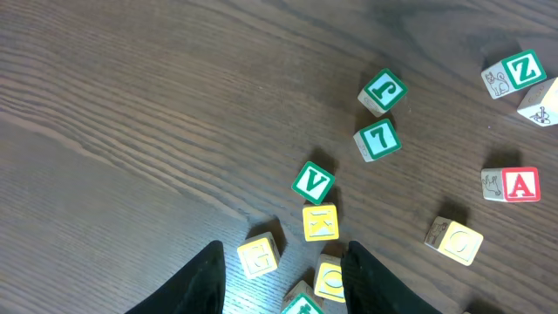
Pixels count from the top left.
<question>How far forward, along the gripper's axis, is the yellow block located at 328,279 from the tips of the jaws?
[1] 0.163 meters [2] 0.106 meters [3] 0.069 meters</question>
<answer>[2]</answer>
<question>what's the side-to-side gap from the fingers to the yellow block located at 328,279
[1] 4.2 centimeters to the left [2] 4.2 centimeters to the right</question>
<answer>[2]</answer>
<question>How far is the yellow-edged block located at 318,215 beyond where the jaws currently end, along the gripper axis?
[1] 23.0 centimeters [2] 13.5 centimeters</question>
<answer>[2]</answer>
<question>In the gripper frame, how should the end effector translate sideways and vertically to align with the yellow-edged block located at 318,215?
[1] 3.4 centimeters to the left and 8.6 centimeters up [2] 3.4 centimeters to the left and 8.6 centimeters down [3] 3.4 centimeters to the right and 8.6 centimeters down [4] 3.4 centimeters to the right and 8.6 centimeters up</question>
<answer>[3]</answer>
